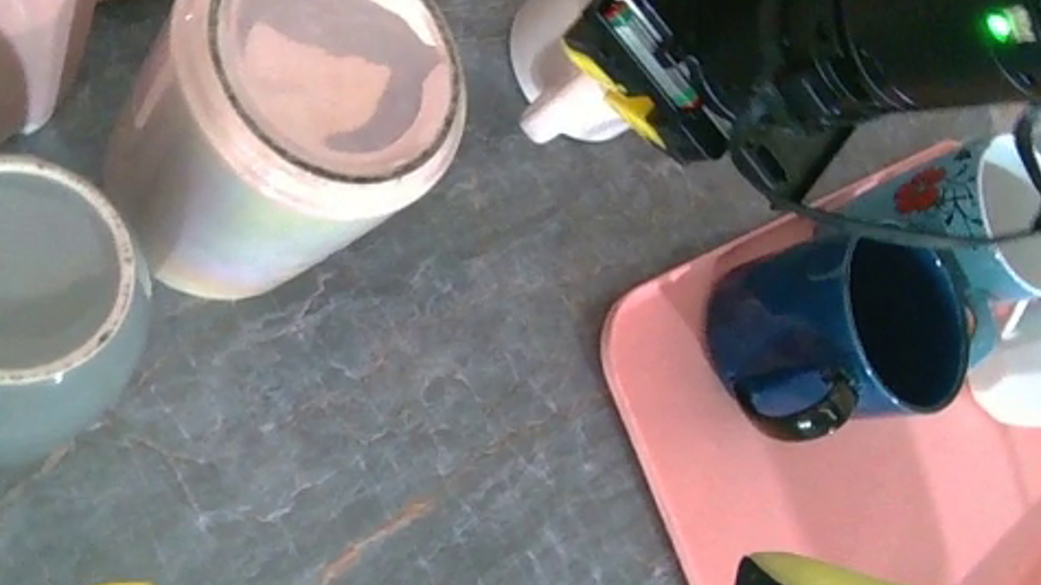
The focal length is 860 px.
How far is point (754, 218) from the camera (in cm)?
47.8
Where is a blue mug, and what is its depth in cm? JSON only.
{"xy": [836, 329], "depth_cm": 36.1}
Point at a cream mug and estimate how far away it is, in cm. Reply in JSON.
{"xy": [296, 110], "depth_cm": 21.8}
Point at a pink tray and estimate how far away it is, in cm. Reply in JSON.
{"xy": [954, 505], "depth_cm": 50.7}
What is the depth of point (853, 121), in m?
0.242
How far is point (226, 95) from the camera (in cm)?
20.9
